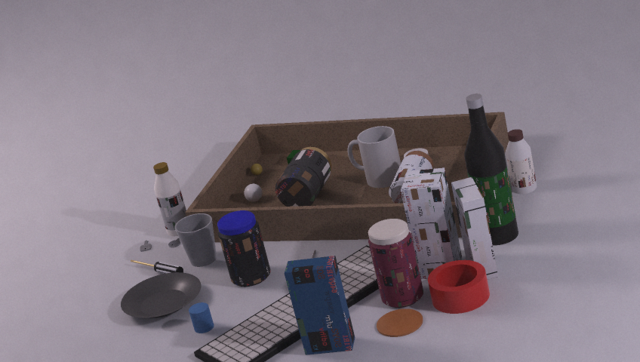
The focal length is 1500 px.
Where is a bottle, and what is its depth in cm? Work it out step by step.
Position in the image: (490, 173)
Edges: (467, 173), (506, 165)
Apparent span = √((506 − 467)² + (173 − 165)²) = 40 px
Real span ≈ 7.5 cm
Distance from the camera = focal length × real span ÷ apparent span = 1500 × 7.5 ÷ 40 = 281.2 cm
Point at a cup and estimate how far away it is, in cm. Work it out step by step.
Position in the image: (198, 238)
Edges: (190, 215), (209, 263)
Apparent span = √((209 − 190)² + (263 − 215)²) = 52 px
Real span ≈ 11.0 cm
Distance from the camera = focal length × real span ÷ apparent span = 1500 × 11.0 ÷ 52 = 317.3 cm
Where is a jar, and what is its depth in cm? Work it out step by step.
Position in the image: (303, 177)
Edges: (285, 205), (322, 151)
Apparent span = √((322 − 285)² + (205 − 151)²) = 65 px
Real span ≈ 14.8 cm
Distance from the camera = focal length × real span ÷ apparent span = 1500 × 14.8 ÷ 65 = 341.5 cm
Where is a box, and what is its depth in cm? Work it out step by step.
Position in the image: (320, 305)
Edges: (294, 311), (345, 299)
Apparent span = √((345 − 294)² + (311 − 299)²) = 52 px
Real span ≈ 9.3 cm
Distance from the camera = focal length × real span ÷ apparent span = 1500 × 9.3 ÷ 52 = 268.3 cm
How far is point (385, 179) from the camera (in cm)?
320.3
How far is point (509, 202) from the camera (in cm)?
287.9
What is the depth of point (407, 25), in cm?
402.1
